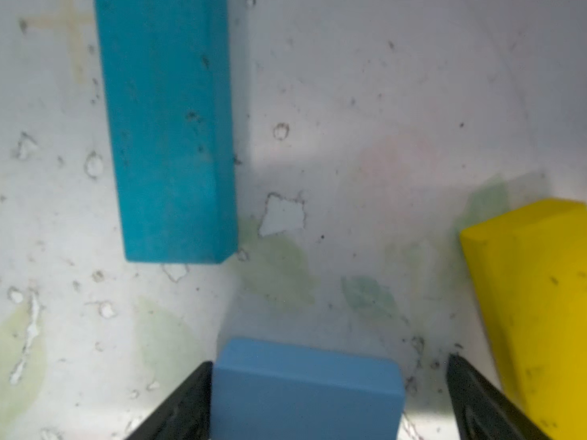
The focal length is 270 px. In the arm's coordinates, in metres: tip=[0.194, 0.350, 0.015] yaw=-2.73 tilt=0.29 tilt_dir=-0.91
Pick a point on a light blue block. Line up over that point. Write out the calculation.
Light blue block: pixel (303, 395)
Going straight down, the gripper lands at: (335, 367)
Offset right in the image ≈ -0.009 m
Offset up in the image ≈ 0.002 m
Image right, in the arm's axes = (cos(yaw), sin(yaw)) = (cos(-2.73), sin(-2.73)) = (-0.916, -0.400)
Image up, in the arm's axes = (-sin(yaw), cos(yaw)) = (0.400, -0.916)
Move = offset right × image right + offset up × image up = -0.009 × (-0.916, -0.400) + 0.002 × (0.400, -0.916) = (0.009, 0.002) m
Goal = tip + move = (0.194, 0.350) + (0.009, 0.002) = (0.203, 0.352) m
Distance to move = √(0.009² + 0.002²) = 0.009 m
Lined up to begin with (within 0.02 m)? 0.009 < 0.02, so yes
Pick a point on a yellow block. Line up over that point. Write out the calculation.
Yellow block: pixel (547, 321)
Going straight down, the gripper lands at: (335, 367)
Offset right in the image ≈ 0.060 m
Offset up in the image ≈ 0.026 m
Image right, in the arm's axes = (cos(yaw), sin(yaw)) = (cos(-2.73), sin(-2.73)) = (-0.916, -0.400)
Image up, in the arm's axes = (-sin(yaw), cos(yaw)) = (0.400, -0.916)
Move = offset right × image right + offset up × image up = 0.060 × (-0.916, -0.400) + 0.026 × (0.400, -0.916) = (-0.045, -0.048) m
Goal = tip + move = (0.194, 0.350) + (-0.045, -0.048) = (0.149, 0.302) m
Distance to move = √((-0.045)² + (-0.048)²) = 0.066 m
Lined up to begin with (within 0.02 m)? 0.066 ≥ 0.02, so no
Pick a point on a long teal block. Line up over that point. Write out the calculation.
Long teal block: pixel (170, 114)
Going straight down, the gripper lands at: (335, 367)
Offset right in the image ≈ -0.043 m
Offset up in the image ≈ 0.077 m
Image right, in the arm's axes = (cos(yaw), sin(yaw)) = (cos(-2.73), sin(-2.73)) = (-0.916, -0.400)
Image up, in the arm's axes = (-sin(yaw), cos(yaw)) = (0.400, -0.916)
Move = offset right × image right + offset up × image up = -0.043 × (-0.916, -0.400) + 0.077 × (0.400, -0.916) = (0.070, -0.053) m
Goal = tip + move = (0.194, 0.350) + (0.070, -0.053) = (0.264, 0.297) m
Distance to move = √(0.070² + (-0.053)²) = 0.088 m
Lined up to begin with (within 0.02 m)? 0.088 ≥ 0.02, so no
